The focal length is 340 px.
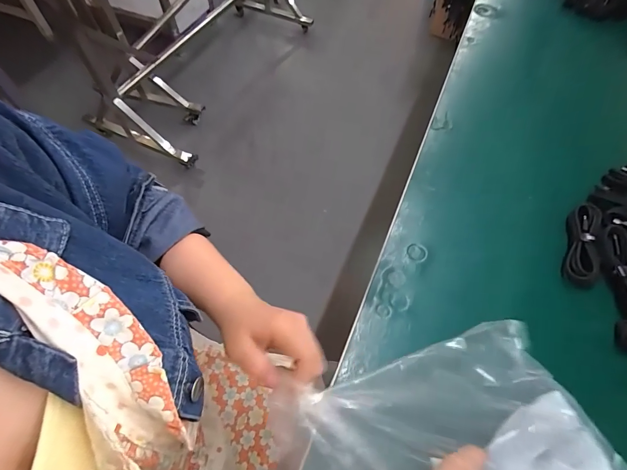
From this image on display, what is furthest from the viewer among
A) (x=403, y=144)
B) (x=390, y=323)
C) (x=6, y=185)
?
(x=403, y=144)

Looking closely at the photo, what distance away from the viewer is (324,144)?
1825 millimetres

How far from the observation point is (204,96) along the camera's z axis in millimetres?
1882

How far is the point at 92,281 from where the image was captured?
205 millimetres

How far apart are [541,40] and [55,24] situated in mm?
2137

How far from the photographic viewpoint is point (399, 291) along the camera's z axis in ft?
1.287

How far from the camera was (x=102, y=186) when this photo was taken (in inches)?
11.11

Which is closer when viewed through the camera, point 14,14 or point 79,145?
point 79,145

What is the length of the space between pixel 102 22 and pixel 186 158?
3.433 ft

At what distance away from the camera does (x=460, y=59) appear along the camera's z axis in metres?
0.630

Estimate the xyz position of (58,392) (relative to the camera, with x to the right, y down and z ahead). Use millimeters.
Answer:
(-134, 83, 178)

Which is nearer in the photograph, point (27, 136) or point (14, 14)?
point (27, 136)

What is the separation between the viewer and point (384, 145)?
1677 mm

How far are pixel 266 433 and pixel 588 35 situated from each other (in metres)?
0.980

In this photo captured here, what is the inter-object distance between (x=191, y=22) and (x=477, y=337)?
6.774 ft

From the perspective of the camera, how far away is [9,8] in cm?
171.4

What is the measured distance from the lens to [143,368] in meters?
0.209

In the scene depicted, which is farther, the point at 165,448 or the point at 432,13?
the point at 432,13

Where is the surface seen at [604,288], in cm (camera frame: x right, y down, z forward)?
(34.2, 6.3, 39.7)

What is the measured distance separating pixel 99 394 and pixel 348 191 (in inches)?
69.00

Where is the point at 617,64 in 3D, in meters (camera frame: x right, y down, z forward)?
(0.615, -0.345, 0.682)

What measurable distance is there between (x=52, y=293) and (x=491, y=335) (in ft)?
1.204

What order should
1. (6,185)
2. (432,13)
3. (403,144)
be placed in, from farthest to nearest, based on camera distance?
(432,13) → (403,144) → (6,185)
